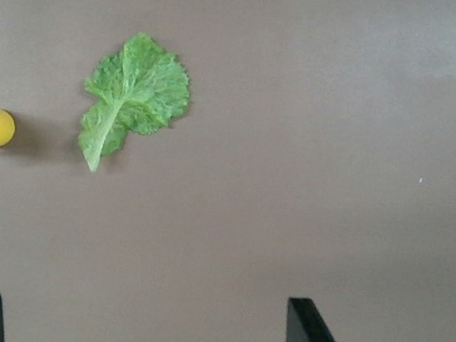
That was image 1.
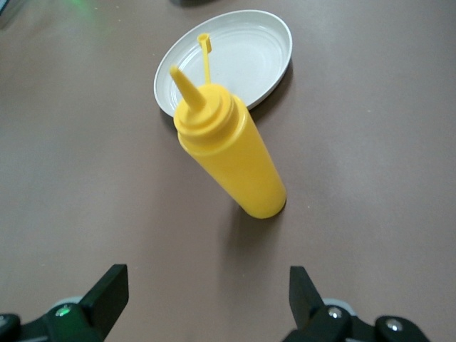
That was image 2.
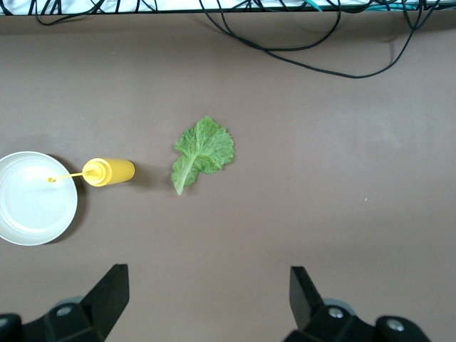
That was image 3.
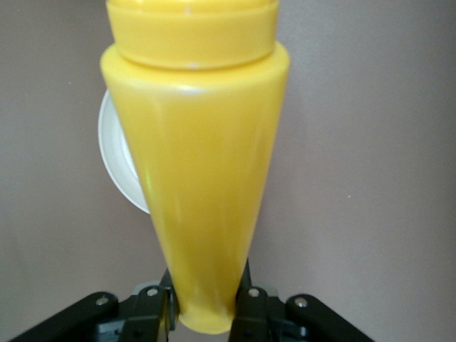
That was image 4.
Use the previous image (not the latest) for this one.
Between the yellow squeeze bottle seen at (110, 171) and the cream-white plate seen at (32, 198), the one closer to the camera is the yellow squeeze bottle.
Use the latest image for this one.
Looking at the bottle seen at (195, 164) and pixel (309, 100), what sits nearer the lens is the bottle seen at (195, 164).
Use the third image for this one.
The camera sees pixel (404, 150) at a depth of 619 mm.
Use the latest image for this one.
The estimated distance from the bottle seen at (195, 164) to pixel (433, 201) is 322 mm.
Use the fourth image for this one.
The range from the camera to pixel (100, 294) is 112 mm.
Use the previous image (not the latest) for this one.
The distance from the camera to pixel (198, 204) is 609 mm.
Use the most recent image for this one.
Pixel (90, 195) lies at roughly 360 mm from the camera.
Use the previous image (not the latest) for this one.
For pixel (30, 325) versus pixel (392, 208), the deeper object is pixel (392, 208).
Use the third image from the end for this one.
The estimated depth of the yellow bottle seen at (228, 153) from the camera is 170 mm.
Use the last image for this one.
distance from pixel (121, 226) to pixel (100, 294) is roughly 262 mm
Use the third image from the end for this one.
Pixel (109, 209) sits 354 mm from the camera.
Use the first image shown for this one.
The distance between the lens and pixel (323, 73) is 621 mm.
